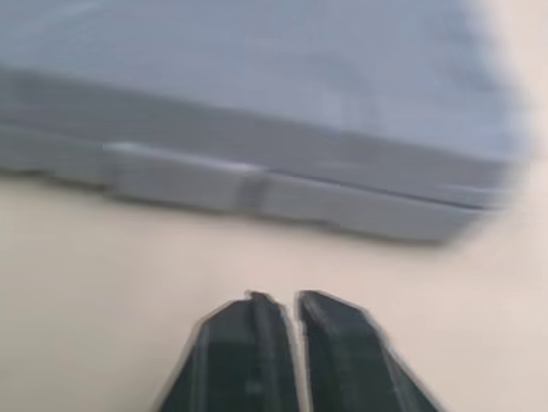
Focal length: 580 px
Which one is farther, camera-wise: pixel (450, 158) or pixel (372, 382)?
Options: pixel (372, 382) | pixel (450, 158)
Answer:
pixel (450, 158)
is the camera less than 6.9 centimetres away from pixel (275, 228)
Options: Yes | No
Answer:
No
which one is more distant pixel (311, 70) or pixel (290, 351)
Options: pixel (311, 70) | pixel (290, 351)
Answer:
pixel (311, 70)
Camera distance of pixel (455, 137)?
Options: 8 centimetres | 16 centimetres
Answer:
16 centimetres
If I'm looking through this camera, how far away is pixel (178, 195)?
Options: 10 centimetres | 3 centimetres | 6 centimetres | 16 centimetres
Answer:
16 centimetres
